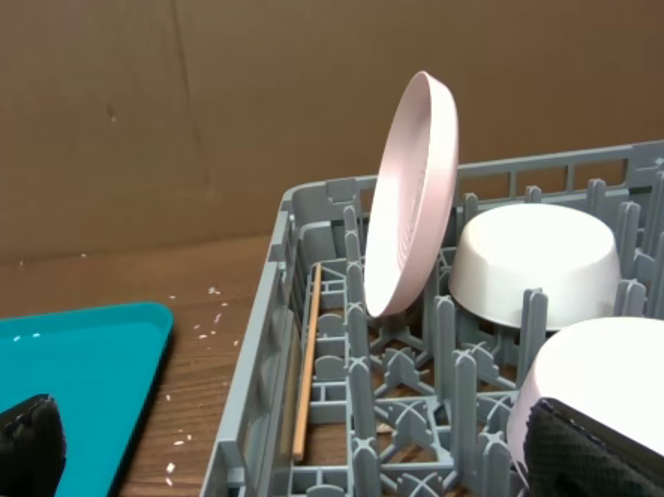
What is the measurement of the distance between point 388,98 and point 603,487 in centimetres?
53.7

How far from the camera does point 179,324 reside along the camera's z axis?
1.535 ft

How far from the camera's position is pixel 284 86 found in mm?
561

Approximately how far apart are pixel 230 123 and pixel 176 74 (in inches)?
3.28

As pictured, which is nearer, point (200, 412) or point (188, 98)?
point (200, 412)

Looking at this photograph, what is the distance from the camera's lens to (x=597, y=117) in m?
0.59

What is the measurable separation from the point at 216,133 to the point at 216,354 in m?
0.29

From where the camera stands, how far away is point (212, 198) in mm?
622

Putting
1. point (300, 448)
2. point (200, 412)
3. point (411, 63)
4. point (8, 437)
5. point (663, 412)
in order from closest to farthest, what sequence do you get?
1. point (8, 437)
2. point (663, 412)
3. point (300, 448)
4. point (200, 412)
5. point (411, 63)

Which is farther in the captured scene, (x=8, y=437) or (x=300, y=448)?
(x=300, y=448)

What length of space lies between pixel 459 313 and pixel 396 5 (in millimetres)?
355

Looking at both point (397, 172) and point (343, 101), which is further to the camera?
point (343, 101)

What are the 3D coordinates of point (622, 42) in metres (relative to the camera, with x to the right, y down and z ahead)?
(0.317, -0.226, 0.554)

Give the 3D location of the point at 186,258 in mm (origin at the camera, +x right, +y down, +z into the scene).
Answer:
(-185, 12, 605)

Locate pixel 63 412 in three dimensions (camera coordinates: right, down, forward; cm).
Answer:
(-21.3, 13.0, 36.8)

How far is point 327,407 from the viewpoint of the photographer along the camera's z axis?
326 mm

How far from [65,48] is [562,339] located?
58.4 cm

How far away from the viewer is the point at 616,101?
580 millimetres

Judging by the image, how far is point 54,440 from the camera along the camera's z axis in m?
0.09

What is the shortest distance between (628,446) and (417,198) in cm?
33.3

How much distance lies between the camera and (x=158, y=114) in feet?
1.88

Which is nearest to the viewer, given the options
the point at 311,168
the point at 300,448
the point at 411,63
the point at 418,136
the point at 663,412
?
the point at 663,412

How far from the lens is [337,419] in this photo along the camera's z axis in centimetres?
32.8
